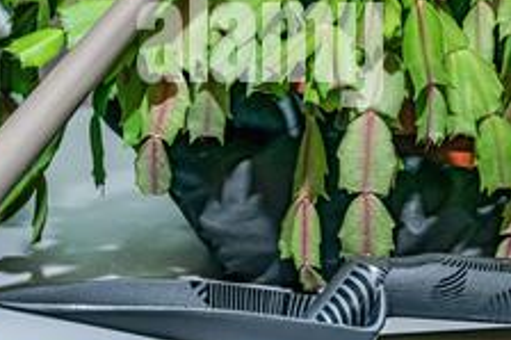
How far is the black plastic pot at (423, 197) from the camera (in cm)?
140.3
